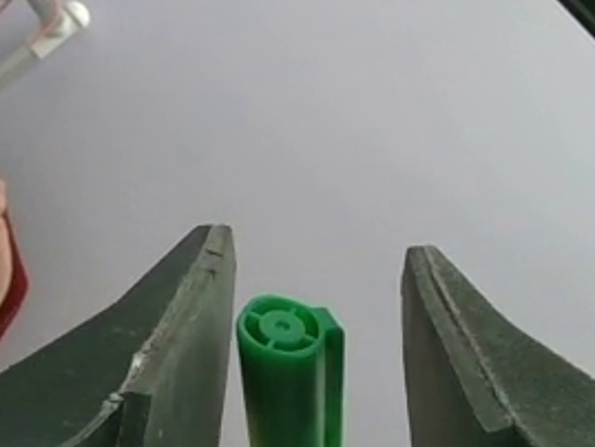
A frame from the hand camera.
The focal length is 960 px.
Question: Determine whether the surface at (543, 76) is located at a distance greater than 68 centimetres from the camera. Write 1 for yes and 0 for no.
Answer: 1

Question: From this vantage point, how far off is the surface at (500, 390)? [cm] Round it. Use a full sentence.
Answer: The distance from the camera to the surface at (500, 390) is 9 centimetres.

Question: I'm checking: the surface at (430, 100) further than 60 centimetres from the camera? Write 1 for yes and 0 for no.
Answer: 1

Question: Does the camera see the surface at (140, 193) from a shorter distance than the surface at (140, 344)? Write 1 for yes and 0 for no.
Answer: 0

